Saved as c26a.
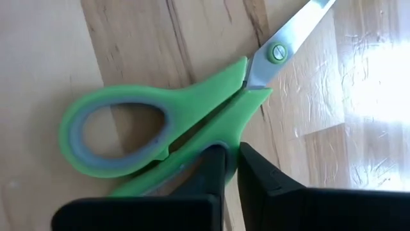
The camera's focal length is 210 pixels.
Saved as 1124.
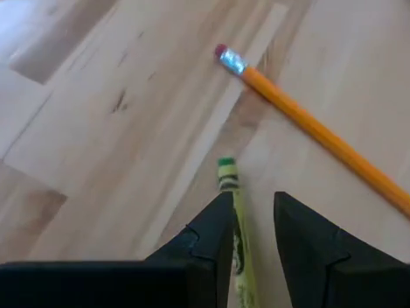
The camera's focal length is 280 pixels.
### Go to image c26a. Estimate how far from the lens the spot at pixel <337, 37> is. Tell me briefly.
Close to 129 millimetres.

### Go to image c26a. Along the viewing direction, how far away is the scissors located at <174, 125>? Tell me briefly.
94 millimetres from the camera.

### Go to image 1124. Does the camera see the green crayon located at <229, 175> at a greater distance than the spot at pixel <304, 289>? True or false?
true

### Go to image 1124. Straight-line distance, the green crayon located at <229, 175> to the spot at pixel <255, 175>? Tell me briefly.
Close to 13 millimetres.

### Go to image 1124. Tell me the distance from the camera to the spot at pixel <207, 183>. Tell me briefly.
Maybe 135 millimetres.

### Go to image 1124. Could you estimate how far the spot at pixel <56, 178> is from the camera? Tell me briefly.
It's about 134 millimetres away.

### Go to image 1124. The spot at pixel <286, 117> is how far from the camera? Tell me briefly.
147 millimetres from the camera.

